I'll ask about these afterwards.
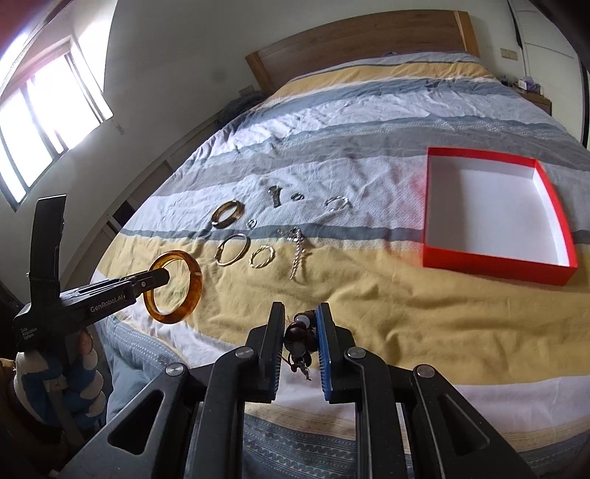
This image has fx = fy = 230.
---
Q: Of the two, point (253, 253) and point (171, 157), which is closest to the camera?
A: point (253, 253)
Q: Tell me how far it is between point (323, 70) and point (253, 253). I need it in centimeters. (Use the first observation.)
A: 146.6 centimetres
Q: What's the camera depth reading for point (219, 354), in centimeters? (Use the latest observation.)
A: 24.2 centimetres
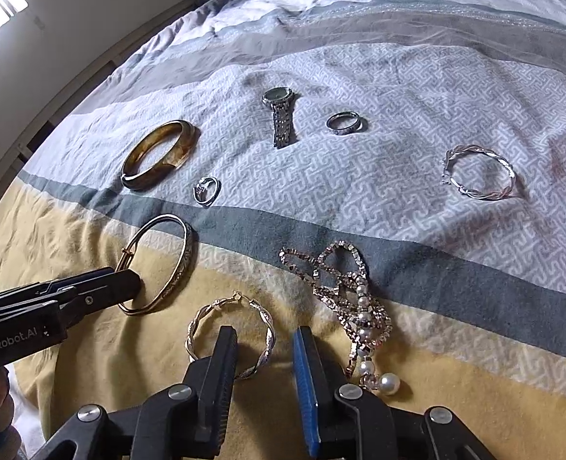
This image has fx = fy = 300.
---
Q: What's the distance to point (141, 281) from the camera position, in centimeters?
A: 15.8 centimetres
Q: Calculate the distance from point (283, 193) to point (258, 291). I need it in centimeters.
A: 5.3 centimetres
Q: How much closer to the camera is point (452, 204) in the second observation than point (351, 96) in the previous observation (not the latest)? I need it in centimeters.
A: 69.1 centimetres
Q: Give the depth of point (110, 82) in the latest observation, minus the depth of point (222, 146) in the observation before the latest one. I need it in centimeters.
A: -31.6 centimetres
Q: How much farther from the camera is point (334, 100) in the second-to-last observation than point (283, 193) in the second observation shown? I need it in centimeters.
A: 68.9 centimetres
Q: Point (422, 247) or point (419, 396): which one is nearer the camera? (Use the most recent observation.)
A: point (419, 396)
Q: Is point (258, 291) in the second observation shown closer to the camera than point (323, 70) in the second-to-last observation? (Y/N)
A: Y
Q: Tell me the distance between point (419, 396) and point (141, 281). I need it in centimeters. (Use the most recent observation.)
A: 15.2 centimetres
